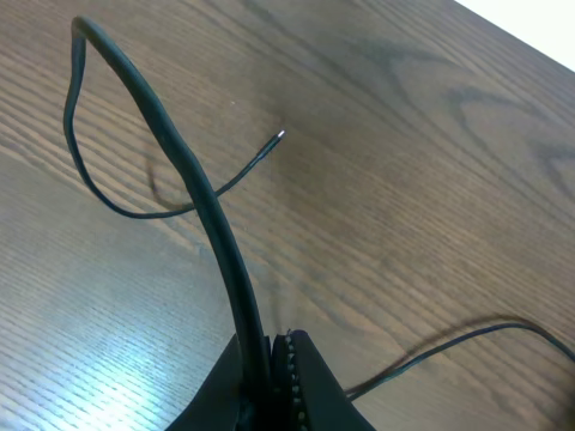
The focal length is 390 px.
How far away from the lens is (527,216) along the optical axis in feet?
1.294

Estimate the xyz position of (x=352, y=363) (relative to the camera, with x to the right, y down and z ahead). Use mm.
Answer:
(57, 131, 347)

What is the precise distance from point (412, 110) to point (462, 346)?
229 millimetres

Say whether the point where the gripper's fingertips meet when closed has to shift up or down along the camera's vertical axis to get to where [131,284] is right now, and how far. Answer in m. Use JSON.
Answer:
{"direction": "down", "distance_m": 0.024}

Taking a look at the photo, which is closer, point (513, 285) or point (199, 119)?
point (199, 119)

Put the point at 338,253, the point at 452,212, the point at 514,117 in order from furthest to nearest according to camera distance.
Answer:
the point at 514,117 → the point at 452,212 → the point at 338,253

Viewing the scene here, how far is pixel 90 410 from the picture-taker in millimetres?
306

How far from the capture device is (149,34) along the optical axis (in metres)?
0.350

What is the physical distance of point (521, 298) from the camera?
15.07 inches

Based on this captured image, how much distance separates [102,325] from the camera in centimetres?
31.5

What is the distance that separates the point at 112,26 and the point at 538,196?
17.42 inches

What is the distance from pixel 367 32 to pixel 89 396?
1.359 ft

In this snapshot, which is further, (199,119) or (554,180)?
(554,180)

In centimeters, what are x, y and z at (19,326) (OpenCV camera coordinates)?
(-21.7, 9.0, 30.4)

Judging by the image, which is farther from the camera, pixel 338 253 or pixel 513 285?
pixel 513 285

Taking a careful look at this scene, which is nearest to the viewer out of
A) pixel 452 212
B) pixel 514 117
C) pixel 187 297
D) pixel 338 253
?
pixel 187 297

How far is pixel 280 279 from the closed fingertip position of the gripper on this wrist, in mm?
250

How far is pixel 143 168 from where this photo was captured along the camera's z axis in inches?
13.20

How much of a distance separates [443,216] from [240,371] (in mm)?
345

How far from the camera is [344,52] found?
0.381 meters

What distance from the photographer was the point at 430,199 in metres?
0.378

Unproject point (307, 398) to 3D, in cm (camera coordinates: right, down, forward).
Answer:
(0.3, 3.0, 6.4)

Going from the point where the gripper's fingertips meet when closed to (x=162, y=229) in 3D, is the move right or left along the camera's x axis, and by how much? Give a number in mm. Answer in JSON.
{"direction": "left", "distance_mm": 103}

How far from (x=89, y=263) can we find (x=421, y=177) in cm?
31.0

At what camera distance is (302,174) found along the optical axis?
359 millimetres

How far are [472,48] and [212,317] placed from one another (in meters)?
0.371

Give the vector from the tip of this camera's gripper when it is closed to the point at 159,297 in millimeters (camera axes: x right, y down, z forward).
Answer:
(-103, 36, 230)
